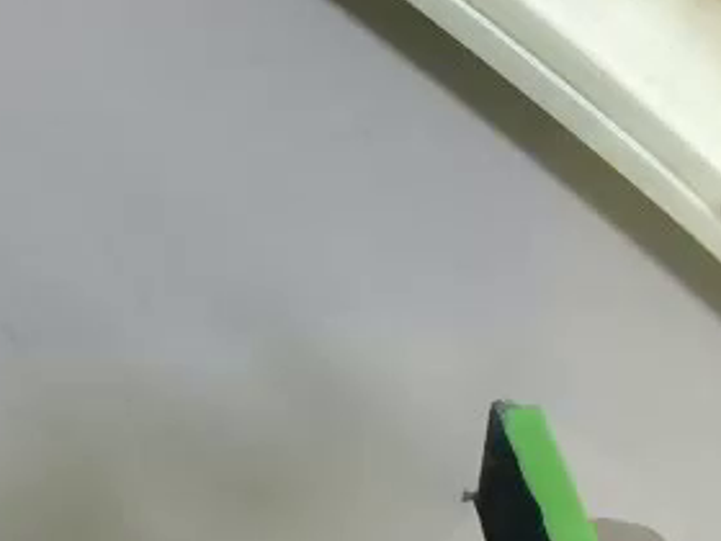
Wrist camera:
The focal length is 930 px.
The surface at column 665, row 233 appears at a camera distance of 294 millimetres.
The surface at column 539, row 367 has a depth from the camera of 279 millimetres.
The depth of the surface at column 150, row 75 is 250 millimetres.
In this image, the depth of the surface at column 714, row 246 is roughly 249 millimetres.
